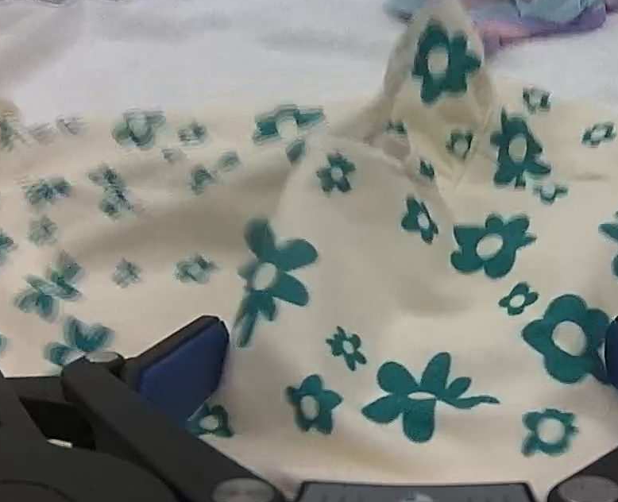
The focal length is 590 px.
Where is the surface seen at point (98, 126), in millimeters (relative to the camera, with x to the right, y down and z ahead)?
(-116, -63, 303)

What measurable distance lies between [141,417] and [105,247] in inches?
6.65

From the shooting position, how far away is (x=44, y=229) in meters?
0.258

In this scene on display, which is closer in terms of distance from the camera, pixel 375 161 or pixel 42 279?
pixel 375 161

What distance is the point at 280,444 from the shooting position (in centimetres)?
13.9

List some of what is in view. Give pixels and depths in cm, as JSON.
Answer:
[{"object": "flower shirt", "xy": [420, 243], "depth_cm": 18.0}]

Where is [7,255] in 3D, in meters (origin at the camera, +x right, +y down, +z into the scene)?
(-0.138, 0.006, 0.246)

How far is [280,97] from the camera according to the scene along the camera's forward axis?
32.3cm

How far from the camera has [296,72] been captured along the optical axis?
34.5 centimetres

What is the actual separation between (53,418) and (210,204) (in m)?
0.144

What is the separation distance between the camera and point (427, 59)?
0.712 feet

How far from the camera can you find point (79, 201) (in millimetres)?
261

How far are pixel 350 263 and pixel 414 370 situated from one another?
1.42 inches

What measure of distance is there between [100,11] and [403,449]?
1.665ft

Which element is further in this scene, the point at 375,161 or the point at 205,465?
the point at 375,161

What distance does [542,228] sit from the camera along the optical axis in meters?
0.185

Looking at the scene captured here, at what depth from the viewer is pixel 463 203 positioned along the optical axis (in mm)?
206

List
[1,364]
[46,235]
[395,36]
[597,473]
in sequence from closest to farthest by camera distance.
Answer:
1. [597,473]
2. [1,364]
3. [46,235]
4. [395,36]
